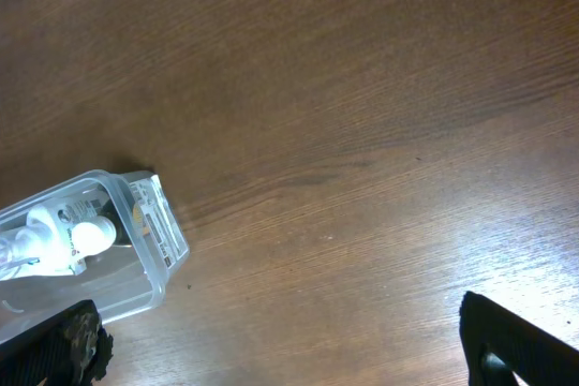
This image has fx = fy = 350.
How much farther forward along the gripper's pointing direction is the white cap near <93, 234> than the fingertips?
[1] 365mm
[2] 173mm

[2]

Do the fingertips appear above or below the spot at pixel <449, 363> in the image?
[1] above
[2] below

[1]

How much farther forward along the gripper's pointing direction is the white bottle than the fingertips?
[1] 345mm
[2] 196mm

[2]

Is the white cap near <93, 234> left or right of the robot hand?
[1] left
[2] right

[1]

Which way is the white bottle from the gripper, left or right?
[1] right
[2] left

[2]

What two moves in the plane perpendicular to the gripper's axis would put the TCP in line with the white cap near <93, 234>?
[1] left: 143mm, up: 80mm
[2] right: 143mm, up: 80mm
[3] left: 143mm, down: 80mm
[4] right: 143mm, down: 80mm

[3]

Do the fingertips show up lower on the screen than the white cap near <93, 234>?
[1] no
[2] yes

[2]

